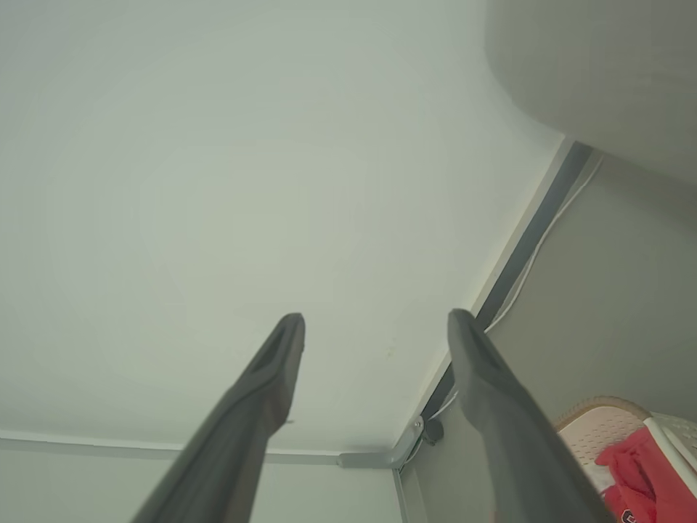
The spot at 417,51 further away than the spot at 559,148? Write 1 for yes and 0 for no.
0
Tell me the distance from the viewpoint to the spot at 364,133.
about 58.6 centimeters
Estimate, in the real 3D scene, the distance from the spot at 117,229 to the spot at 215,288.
about 18.4 centimeters
